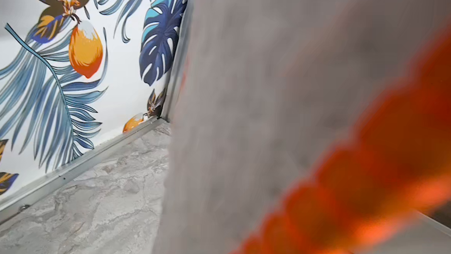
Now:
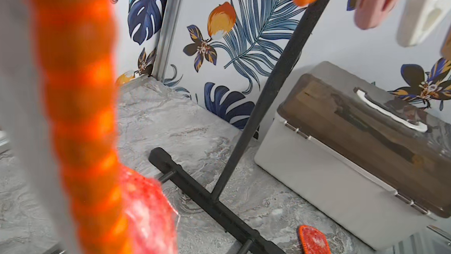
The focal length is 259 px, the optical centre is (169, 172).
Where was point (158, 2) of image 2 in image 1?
[169, 41]
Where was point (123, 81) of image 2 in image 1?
[132, 125]
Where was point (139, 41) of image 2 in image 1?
[150, 82]
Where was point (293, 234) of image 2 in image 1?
out of view
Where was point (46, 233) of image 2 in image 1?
out of view
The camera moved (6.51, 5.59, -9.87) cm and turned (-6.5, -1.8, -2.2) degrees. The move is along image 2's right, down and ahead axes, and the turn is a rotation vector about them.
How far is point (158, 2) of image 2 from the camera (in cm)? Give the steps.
In image 1: (169, 41)
Lens distortion: small, but non-square pixels can throw off triangulation
Estimated depth ≈ 69.5 cm
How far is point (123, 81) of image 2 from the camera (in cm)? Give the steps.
In image 1: (132, 125)
Lens distortion: small, but non-square pixels can throw off triangulation
Estimated depth ≈ 73.9 cm
